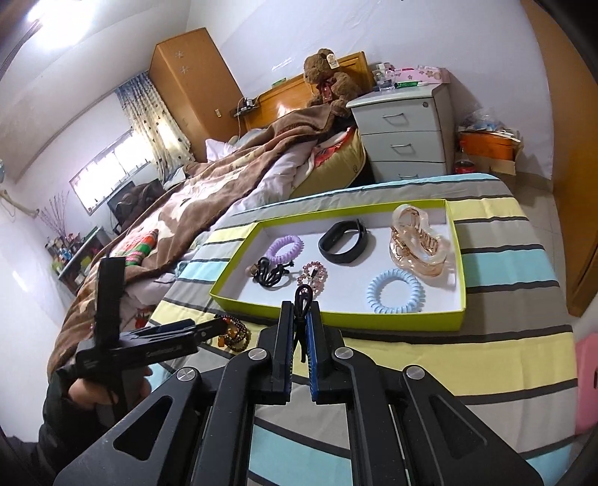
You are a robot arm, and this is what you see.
Operator: Tell me if the surface at (473, 378) is farther away than the surface at (224, 327).
Robot: nope
Operator: I'm trying to tell which is farther from the camera, the surface at (444, 286) or the surface at (271, 313).
Robot: surface at (271, 313)
Operator: Determine whether the surface at (173, 340) is positioned farther from the camera than the surface at (402, 237).
Robot: nope
Operator: What is the direct line distance between the surface at (271, 313) and the surface at (402, 237) in cm? A rough figure will do. Just the number.
Robot: 15
Operator: Quick one: depth of the surface at (130, 268) in cm? A rough figure will do. Just the number.
Robot: 62
Operator: I'm wondering how far the surface at (473, 378) is from the surface at (173, 340). Answer in cm. A rough figure will do. Just the number.
Robot: 24
